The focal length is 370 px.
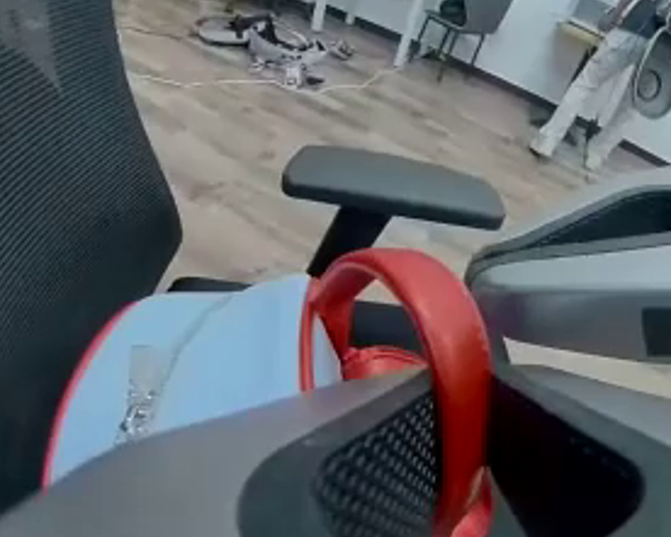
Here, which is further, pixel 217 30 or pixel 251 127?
pixel 217 30

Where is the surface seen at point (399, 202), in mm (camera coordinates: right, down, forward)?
(67, -70, 390)

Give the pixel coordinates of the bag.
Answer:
(178, 363)

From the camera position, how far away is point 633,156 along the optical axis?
2.074 metres

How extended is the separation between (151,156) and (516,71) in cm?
286.8

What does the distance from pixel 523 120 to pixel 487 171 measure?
2.973 ft

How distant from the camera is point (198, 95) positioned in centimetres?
164.7

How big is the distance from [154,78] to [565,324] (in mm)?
2079

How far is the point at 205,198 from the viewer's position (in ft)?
4.176

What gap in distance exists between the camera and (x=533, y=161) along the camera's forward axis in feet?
5.859

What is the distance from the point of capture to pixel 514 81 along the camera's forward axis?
2.383m

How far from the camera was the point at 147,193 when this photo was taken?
1.199 feet

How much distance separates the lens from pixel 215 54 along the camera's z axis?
76.93 inches

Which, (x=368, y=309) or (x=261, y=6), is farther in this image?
(x=261, y=6)

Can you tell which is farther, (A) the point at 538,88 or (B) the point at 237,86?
(A) the point at 538,88

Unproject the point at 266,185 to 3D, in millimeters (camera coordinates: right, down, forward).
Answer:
(-255, -288, 1350)

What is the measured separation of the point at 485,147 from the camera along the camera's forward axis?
1793 millimetres

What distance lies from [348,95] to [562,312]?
6.706ft
